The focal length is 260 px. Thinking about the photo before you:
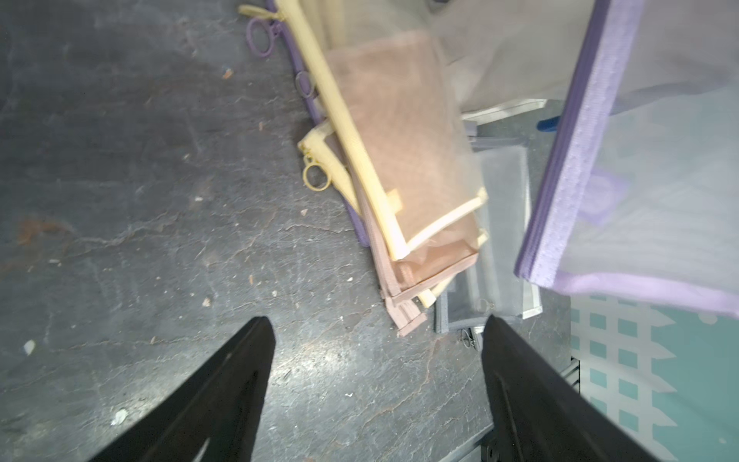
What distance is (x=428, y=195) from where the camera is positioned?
244 millimetres

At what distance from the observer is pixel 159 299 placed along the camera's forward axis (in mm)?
169

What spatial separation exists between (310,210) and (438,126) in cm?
13.6

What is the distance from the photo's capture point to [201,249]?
183mm

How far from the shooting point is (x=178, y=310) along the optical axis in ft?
0.574

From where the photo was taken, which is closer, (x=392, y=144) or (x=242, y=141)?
(x=242, y=141)

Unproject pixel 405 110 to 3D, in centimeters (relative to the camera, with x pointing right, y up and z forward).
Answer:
(2.8, 9.2, 22.4)

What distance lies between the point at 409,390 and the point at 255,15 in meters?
0.371

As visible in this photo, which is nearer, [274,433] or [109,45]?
[109,45]

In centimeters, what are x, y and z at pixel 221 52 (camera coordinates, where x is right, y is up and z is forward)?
(-11.3, 12.0, 19.3)

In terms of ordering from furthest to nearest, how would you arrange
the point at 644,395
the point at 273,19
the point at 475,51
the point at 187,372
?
the point at 644,395 → the point at 475,51 → the point at 273,19 → the point at 187,372

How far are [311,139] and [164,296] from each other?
0.483 feet

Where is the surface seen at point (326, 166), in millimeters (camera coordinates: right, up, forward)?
(-40, 47, 223)

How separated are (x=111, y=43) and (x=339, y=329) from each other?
25.2 centimetres

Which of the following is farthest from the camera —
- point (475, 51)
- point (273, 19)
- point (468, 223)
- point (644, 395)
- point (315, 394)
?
point (644, 395)

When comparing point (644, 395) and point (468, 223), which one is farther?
point (644, 395)

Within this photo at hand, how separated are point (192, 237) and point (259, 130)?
9.1 cm

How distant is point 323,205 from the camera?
237 mm

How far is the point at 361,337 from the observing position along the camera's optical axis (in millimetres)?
259

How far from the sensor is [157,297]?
0.554ft

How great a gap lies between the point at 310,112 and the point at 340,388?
24.0 cm

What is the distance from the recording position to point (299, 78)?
8.70 inches

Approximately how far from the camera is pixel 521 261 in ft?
0.409
